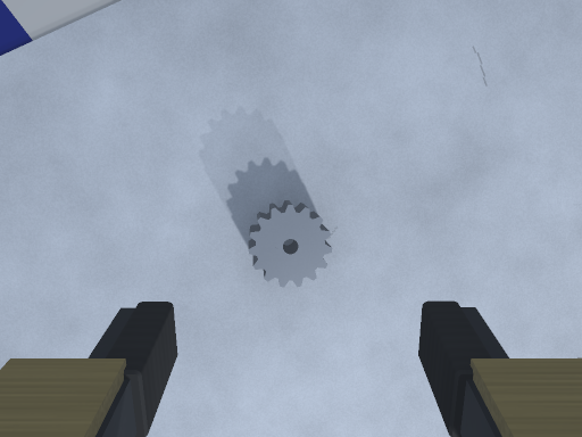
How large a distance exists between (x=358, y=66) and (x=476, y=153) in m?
0.063

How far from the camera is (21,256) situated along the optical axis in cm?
21.8

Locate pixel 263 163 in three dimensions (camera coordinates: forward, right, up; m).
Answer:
(0.221, -0.012, 0.023)

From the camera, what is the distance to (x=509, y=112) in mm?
227

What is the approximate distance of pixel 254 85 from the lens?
0.217 metres

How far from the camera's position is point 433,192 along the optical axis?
0.228 m

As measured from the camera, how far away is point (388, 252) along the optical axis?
230 mm

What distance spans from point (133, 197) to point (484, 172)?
0.492 feet

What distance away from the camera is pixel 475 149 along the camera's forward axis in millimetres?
228

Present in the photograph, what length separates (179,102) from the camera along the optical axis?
0.708 ft

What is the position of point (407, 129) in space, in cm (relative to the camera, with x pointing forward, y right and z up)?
(22.4, 4.9, 3.8)

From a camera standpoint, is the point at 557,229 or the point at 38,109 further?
the point at 557,229

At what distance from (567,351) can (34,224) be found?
0.789 feet

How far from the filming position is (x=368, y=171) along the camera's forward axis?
22.5 cm

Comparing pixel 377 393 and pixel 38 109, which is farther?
pixel 377 393

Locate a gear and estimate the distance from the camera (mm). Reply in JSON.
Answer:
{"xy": [293, 254], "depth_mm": 206}

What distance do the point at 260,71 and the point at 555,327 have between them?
0.173 meters
